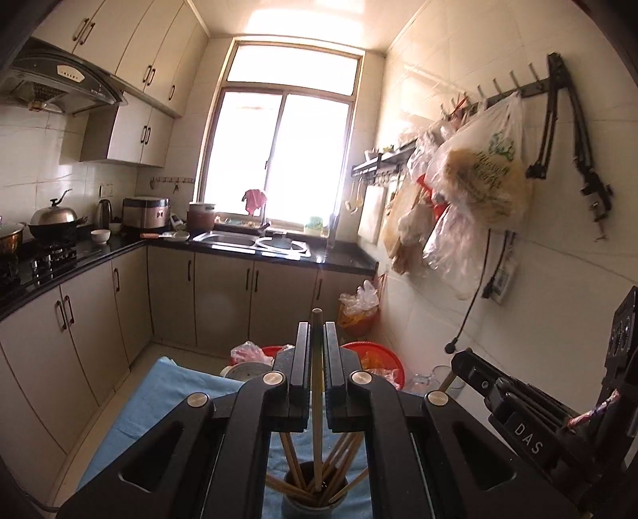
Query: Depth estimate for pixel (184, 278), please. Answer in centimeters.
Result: 136 cm
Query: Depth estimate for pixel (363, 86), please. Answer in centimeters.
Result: 162 cm
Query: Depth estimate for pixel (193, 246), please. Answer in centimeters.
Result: 131 cm
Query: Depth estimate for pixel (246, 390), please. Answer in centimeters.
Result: 7 cm
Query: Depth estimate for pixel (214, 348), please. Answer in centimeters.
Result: 152 cm
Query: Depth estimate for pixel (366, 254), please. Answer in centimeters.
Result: 165 cm
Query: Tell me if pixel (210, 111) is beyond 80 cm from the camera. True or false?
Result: True
